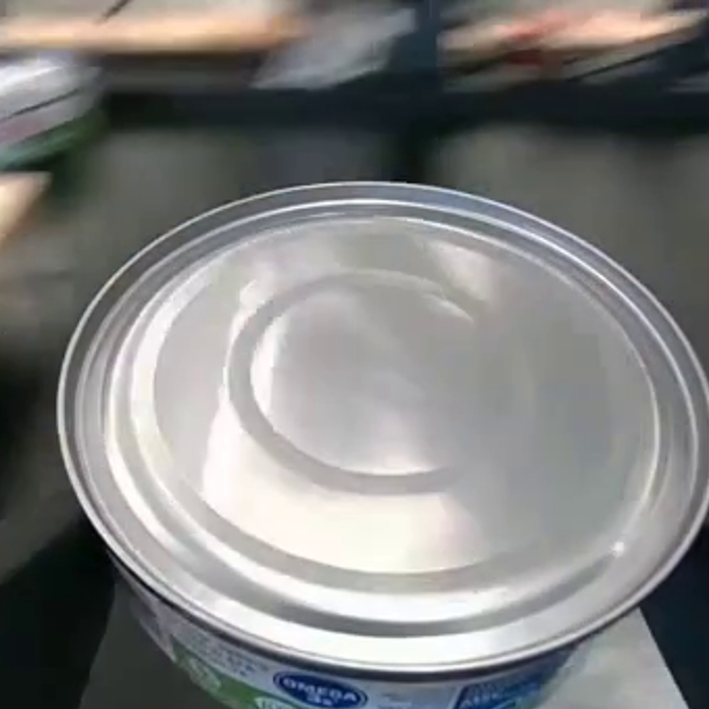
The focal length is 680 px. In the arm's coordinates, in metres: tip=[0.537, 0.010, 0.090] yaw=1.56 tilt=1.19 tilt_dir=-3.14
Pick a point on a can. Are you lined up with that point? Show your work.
Can: pixel (386, 405)
Spot straight below the gripper: (374, 499)
Gap right in the image ≈ 0.000 m
Gap up in the image ≈ -0.008 m, ignoring height (the point only appears above the landing spot because of the viewpoint)
Image right, in the arm's axes = (cos(yaw), sin(yaw)) = (cos(1.56), sin(1.56)) = (0.011, 1.000)
Image up, in the arm's axes = (-sin(yaw), cos(yaw)) = (-1.000, 0.011)
Move = gap right × image right + gap up × image up = 0.000 × (0.011, 1.000) + (-0.008) × (-1.000, 0.011) = (0.008, 0.000) m
New position = tip + move = (0.537, 0.010) + (0.008, 0.000) = (0.545, 0.010) m
Distance to move = √(0.008² + 0.000²) = 0.008 m
Lined up (within 0.02 m)? 0.008 < 0.02, so yes
